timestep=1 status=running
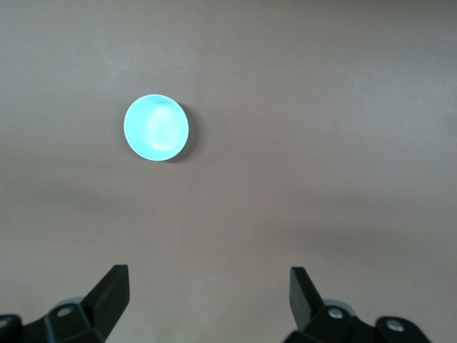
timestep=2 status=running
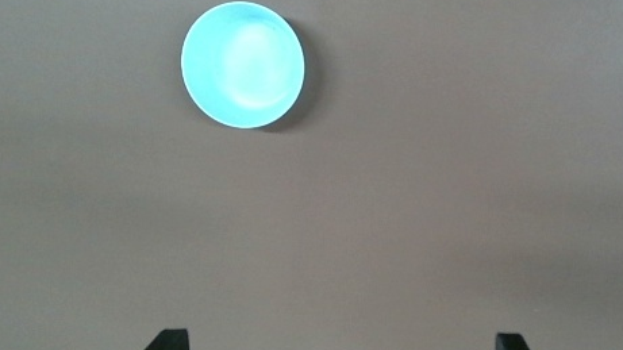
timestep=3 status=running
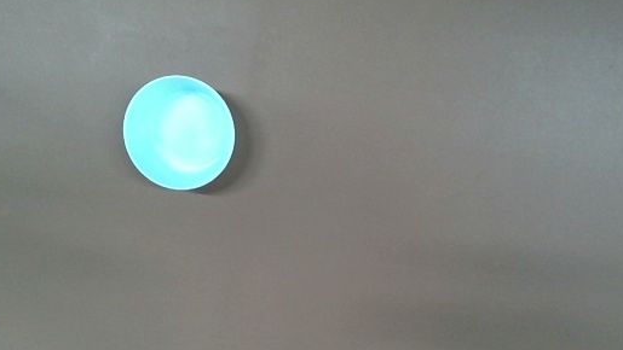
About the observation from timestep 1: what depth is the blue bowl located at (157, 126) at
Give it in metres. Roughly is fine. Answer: 0.54 metres
